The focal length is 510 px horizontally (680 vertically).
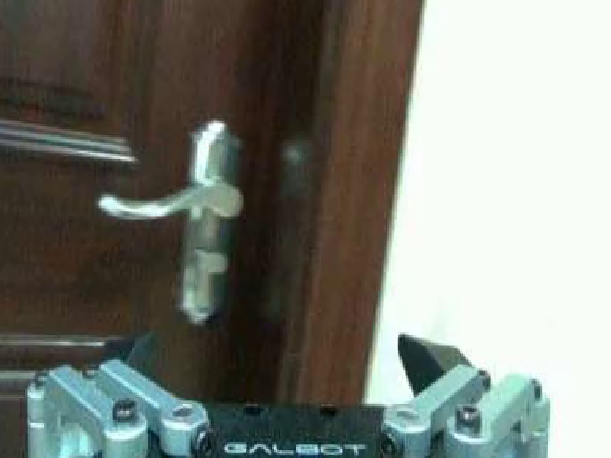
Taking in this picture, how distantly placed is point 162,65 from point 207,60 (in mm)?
44

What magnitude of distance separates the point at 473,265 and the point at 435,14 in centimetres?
19.2

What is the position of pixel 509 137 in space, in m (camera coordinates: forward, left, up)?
(0.532, -0.204, 0.070)

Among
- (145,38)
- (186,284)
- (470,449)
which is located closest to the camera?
(470,449)

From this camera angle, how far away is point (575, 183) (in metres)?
0.580

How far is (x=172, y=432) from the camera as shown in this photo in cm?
15.3

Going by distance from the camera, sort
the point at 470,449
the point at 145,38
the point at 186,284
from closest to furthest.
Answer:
the point at 470,449
the point at 145,38
the point at 186,284

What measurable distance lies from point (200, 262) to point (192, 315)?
0.158 ft

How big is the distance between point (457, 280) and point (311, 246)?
0.168m

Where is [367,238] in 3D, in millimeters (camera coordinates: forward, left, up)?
(456, -54, -5)

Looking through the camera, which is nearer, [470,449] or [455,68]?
[470,449]

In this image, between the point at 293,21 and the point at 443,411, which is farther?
the point at 293,21

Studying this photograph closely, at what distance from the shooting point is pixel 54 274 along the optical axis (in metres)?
0.479

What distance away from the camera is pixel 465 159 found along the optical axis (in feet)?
1.690

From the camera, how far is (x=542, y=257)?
1.895ft

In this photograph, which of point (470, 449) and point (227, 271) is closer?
point (470, 449)

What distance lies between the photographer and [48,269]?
47.5 centimetres

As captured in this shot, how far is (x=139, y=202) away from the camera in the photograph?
49.9 centimetres

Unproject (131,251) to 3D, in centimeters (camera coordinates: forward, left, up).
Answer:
(50.6, 17.4, -1.6)

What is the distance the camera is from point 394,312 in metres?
0.511

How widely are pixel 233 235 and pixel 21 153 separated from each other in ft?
0.703

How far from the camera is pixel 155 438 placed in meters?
0.157

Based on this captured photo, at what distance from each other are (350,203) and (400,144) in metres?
0.058
